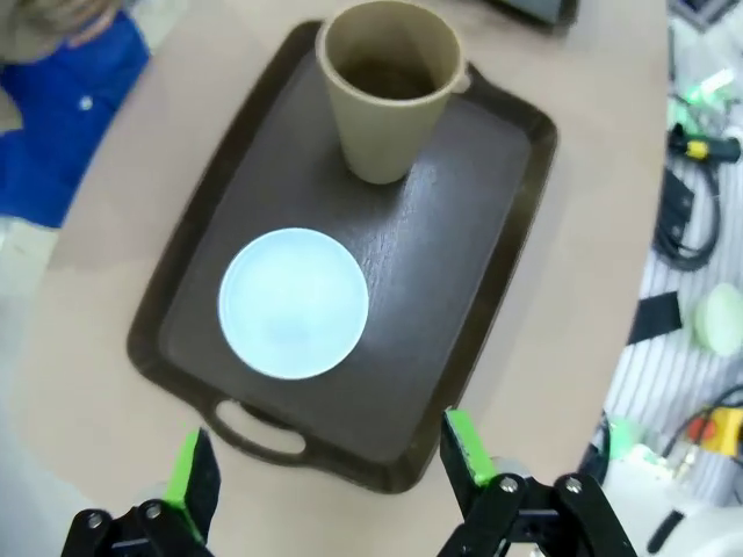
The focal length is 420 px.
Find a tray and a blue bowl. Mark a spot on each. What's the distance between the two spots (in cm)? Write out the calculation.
Tray: pixel (464, 290), depth ≈ 37.3 cm
Blue bowl: pixel (294, 304), depth ≈ 34.1 cm
Gap across the image ≈ 14.9 cm
Depth gap = 37.3 - 34.1 = 3.2 cm
Total distance = √(gap across the image² + depth gap²) = √(14.9² + 3.2²) = 15.2 cm
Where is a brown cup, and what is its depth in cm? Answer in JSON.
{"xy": [389, 87], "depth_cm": 32.1}
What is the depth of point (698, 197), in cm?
54.6
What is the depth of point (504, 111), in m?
0.386
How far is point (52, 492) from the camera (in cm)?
115.5
